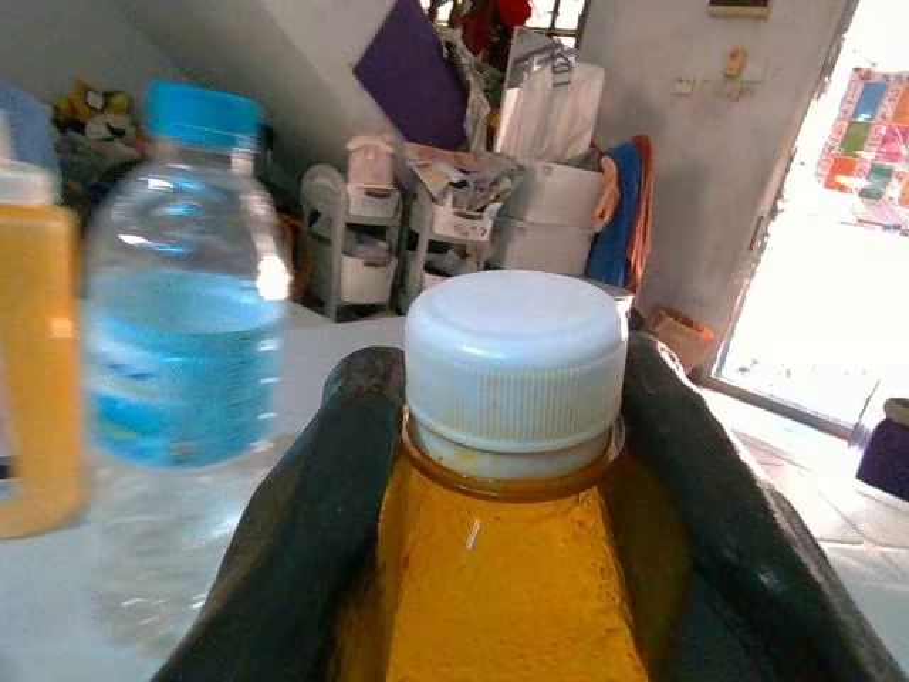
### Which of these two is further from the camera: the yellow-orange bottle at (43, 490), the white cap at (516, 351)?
the yellow-orange bottle

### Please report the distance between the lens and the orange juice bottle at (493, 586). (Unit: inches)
3 in

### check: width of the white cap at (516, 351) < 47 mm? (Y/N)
Y

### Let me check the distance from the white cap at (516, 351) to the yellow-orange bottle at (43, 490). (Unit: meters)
0.30 m

